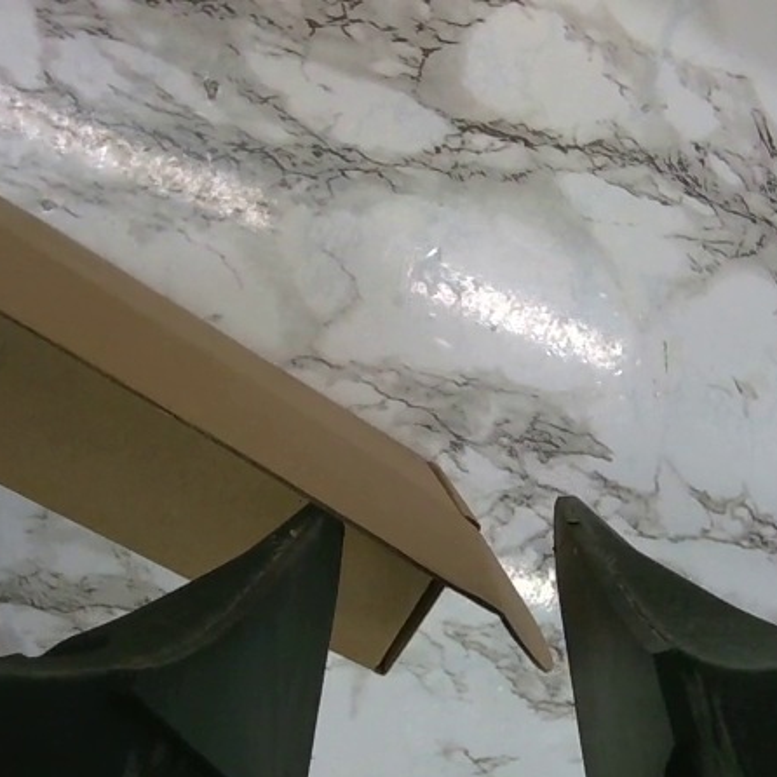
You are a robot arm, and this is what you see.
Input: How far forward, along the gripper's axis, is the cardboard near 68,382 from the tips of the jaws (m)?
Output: 0.032
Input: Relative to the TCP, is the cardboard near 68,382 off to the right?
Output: No
